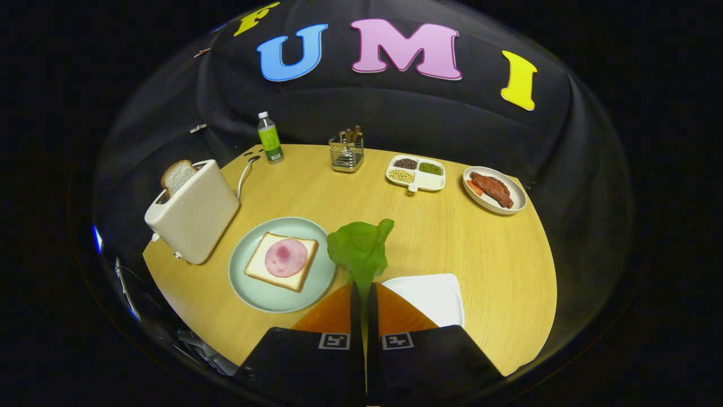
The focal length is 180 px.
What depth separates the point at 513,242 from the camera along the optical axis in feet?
0.979

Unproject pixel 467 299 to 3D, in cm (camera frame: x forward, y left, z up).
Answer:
(22.7, -15.8, -15.8)

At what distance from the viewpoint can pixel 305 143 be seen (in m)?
0.725

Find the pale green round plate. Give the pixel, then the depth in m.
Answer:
[248,288], 0.240 m

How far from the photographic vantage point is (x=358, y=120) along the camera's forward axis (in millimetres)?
599

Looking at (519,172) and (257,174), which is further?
(519,172)

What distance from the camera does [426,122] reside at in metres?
0.547

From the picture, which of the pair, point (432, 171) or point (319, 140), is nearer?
point (432, 171)

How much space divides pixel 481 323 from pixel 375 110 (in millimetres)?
715

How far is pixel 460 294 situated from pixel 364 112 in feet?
2.172

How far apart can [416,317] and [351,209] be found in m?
0.329

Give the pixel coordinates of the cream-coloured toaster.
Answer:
(195, 217)

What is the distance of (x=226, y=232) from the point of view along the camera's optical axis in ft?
1.134

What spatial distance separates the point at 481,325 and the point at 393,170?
451 mm

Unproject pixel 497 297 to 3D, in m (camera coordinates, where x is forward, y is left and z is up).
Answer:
(0.216, -0.217, -0.165)

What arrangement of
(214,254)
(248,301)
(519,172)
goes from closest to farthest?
(248,301)
(214,254)
(519,172)

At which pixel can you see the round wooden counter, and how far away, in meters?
(486, 254), 0.288 meters

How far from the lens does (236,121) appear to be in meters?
0.695

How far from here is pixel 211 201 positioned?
293 mm

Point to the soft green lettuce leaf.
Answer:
[361,249]

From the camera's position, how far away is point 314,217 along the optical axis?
38.3 cm

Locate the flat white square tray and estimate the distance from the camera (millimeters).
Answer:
(435, 297), 235 millimeters
